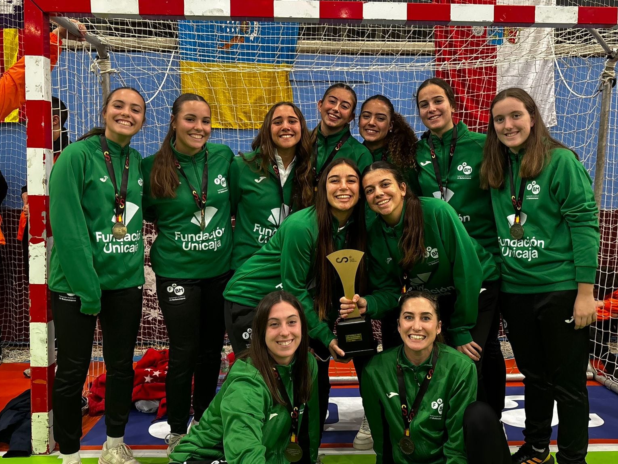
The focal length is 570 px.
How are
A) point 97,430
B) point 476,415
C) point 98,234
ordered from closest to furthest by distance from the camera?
1. point 476,415
2. point 98,234
3. point 97,430

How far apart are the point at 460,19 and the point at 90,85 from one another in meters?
3.03

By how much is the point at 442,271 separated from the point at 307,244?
624 mm

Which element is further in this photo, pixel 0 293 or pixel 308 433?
pixel 0 293

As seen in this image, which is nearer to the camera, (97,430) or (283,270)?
(283,270)

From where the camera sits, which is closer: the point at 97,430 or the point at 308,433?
the point at 308,433

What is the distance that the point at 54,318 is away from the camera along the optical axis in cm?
275

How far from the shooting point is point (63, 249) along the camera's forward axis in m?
2.59

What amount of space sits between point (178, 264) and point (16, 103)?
1.44 meters

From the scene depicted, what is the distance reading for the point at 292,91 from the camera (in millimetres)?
5048

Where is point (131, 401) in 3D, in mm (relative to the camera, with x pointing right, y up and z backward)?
(-1020, -977, -3349)

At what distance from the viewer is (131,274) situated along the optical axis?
109 inches

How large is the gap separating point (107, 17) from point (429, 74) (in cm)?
306

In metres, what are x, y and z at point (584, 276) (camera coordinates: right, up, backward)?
(1.22, -0.20, -2.44)

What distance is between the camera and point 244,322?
263 cm

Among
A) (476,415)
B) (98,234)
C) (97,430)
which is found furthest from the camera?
(97,430)

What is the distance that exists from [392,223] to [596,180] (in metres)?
2.29

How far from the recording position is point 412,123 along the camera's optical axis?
16.8 ft

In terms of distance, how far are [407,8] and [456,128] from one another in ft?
2.24

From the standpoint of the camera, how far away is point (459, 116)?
4.95 meters

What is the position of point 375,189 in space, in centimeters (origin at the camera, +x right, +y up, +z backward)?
(29, 18, -240)

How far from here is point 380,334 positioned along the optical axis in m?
5.27

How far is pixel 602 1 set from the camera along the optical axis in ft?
17.1
